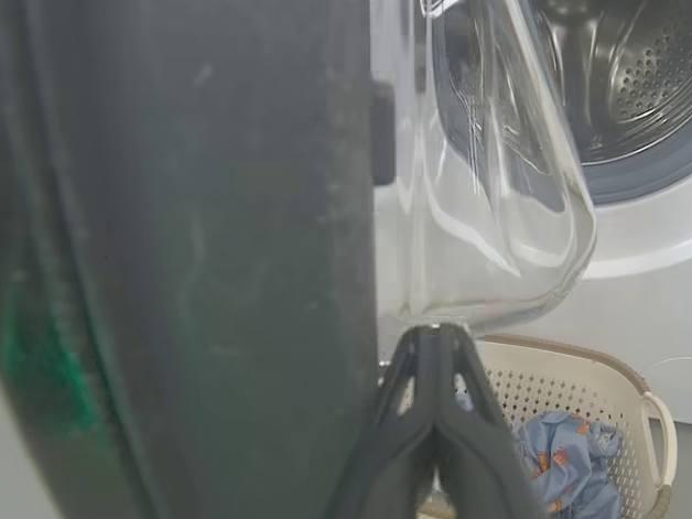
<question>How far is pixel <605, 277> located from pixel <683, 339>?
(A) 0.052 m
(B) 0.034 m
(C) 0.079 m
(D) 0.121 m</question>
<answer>(D) 0.121 m</answer>
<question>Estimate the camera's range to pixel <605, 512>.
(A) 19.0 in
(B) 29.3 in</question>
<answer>(A) 19.0 in</answer>
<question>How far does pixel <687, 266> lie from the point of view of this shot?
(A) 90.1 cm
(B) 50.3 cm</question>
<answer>(B) 50.3 cm</answer>
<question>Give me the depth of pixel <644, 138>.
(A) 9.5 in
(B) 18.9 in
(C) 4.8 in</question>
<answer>(B) 18.9 in</answer>
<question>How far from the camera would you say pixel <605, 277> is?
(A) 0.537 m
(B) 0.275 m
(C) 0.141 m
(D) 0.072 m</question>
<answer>(A) 0.537 m</answer>
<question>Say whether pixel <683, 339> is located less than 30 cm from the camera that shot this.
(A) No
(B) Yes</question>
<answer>(A) No</answer>
